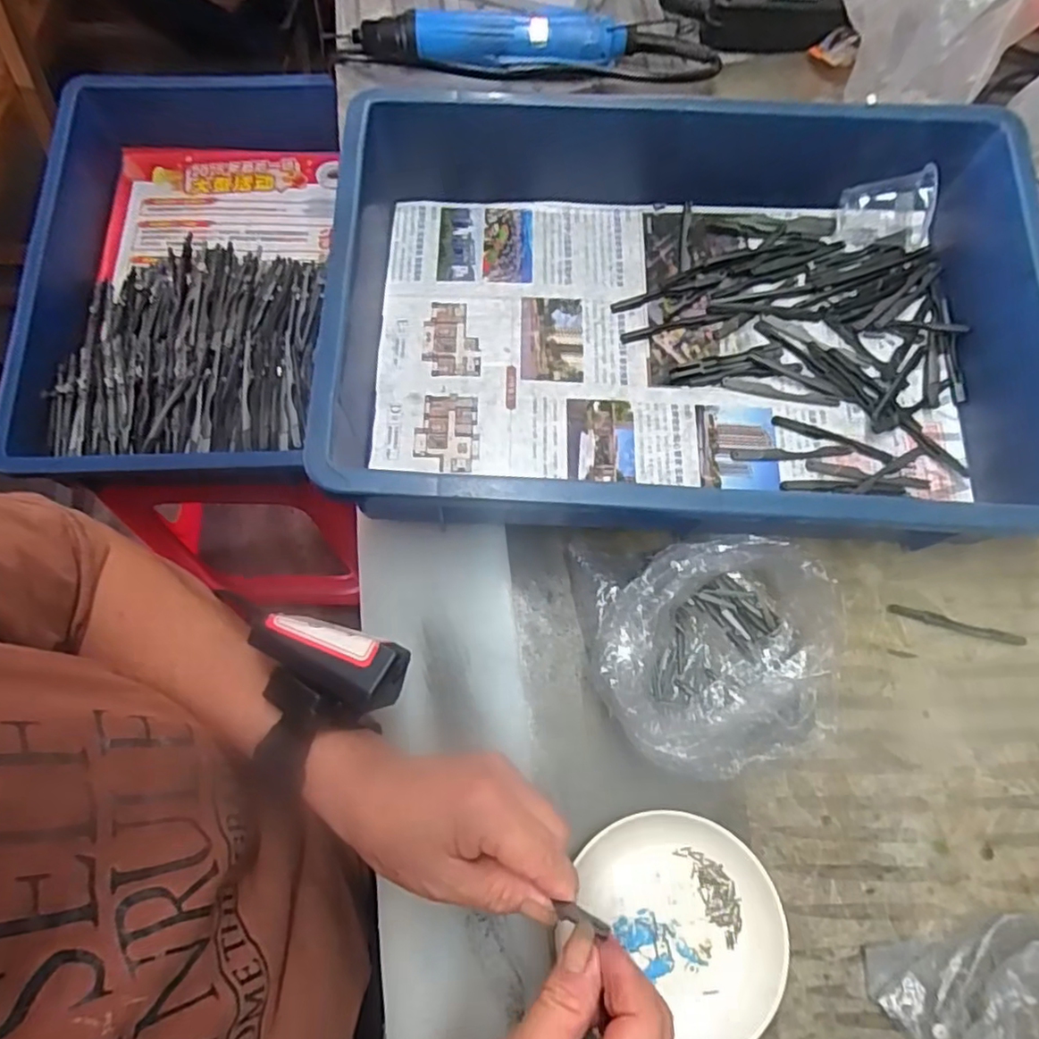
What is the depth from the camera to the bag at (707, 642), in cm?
36.0
